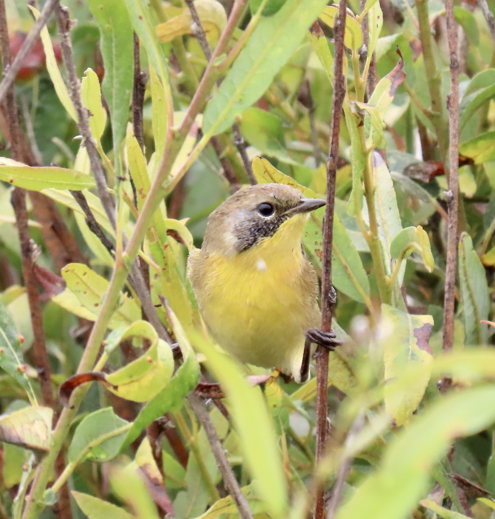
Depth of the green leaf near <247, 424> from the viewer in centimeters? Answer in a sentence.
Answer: From where the picture was taken, the green leaf near <247, 424> is about 24.3 centimetres away.
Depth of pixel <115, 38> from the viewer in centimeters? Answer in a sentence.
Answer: From where the picture was taken, pixel <115, 38> is about 33.7 centimetres away.
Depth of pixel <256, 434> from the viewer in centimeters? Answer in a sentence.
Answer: From where the picture was taken, pixel <256, 434> is about 24.3 centimetres away.
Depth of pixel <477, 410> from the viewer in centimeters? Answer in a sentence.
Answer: From where the picture was taken, pixel <477, 410> is about 23.5 centimetres away.
